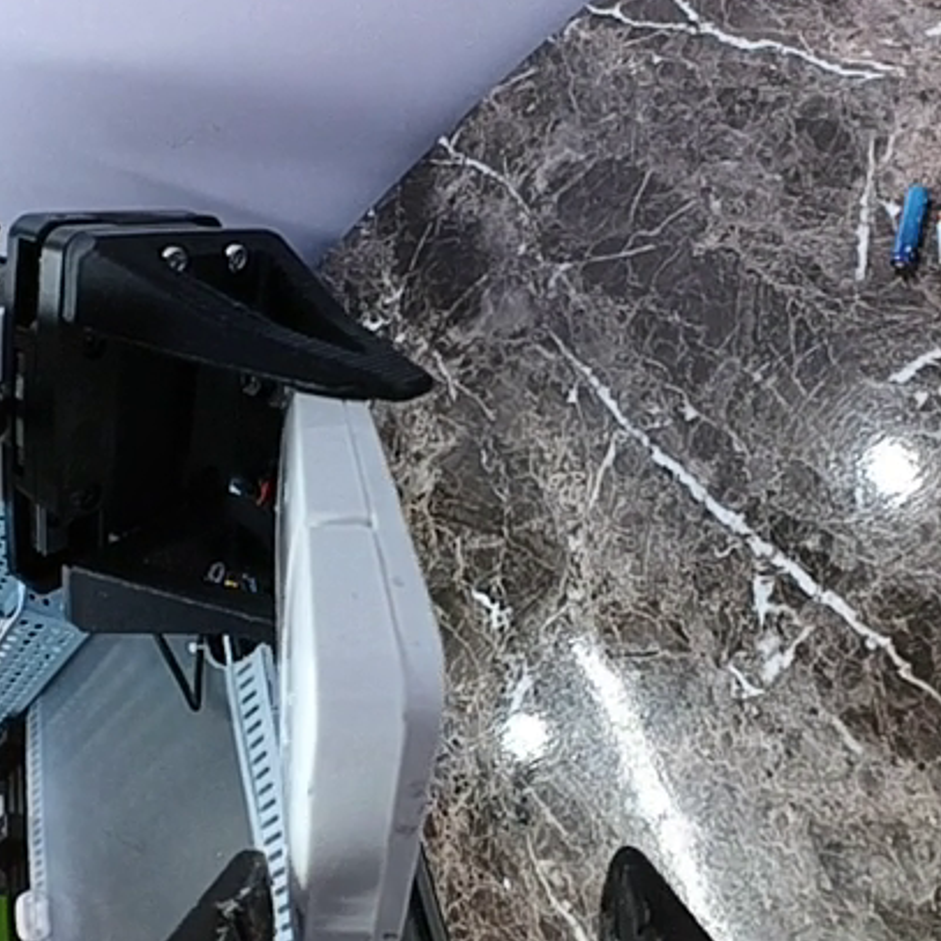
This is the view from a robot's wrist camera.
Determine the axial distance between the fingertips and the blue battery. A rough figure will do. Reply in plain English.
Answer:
257 millimeters or so.
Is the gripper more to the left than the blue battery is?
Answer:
Yes.
